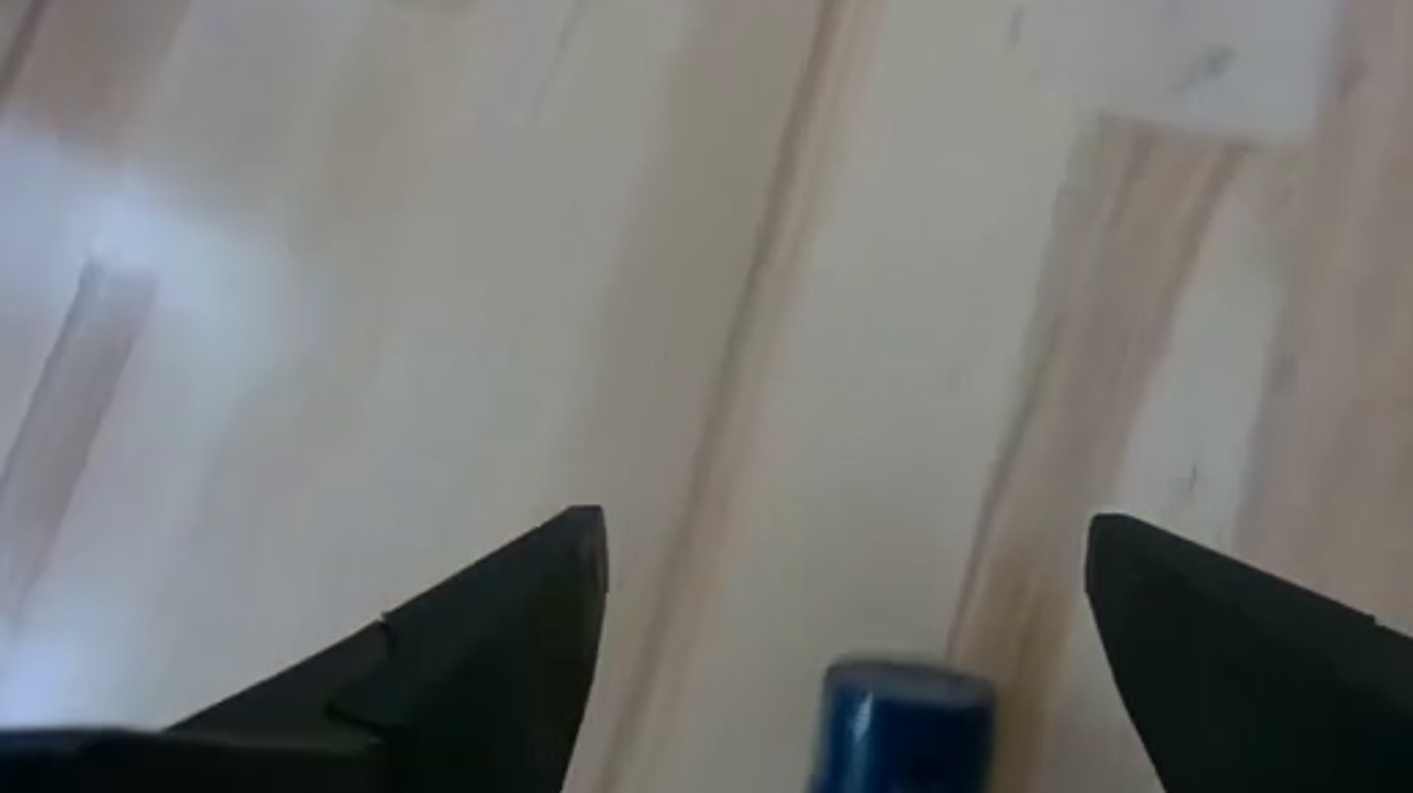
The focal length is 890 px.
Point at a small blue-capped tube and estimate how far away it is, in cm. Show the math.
Pixel: (884, 766)
Edge pixels: (816, 765), (988, 776)
Apparent span = √((988 - 816)² + (776 - 765)²) = 172 px
Actual span ≈ 2.8 cm
Distance = focal length × actual span / apparent span = 890 × 2.8 / 172 = 14.5 cm
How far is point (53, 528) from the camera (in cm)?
20.0
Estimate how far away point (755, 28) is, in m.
0.194
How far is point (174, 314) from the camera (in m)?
0.206
